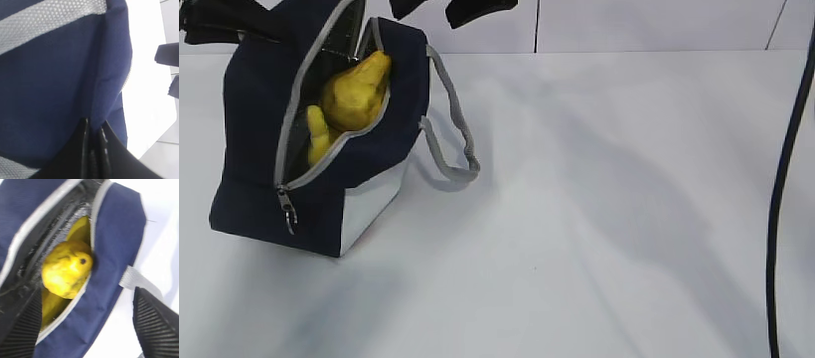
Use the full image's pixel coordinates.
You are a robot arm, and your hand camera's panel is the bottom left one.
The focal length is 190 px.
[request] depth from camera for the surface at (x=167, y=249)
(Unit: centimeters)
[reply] 31.5 cm
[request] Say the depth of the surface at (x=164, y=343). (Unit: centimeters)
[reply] 8.0 cm
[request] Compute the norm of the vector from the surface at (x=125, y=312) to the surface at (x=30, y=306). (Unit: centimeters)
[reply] 24.3 cm
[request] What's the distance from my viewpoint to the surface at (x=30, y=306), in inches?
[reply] 3.9 in
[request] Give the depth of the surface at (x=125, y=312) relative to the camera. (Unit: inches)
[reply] 12.5 in
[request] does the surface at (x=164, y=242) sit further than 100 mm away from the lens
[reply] Yep
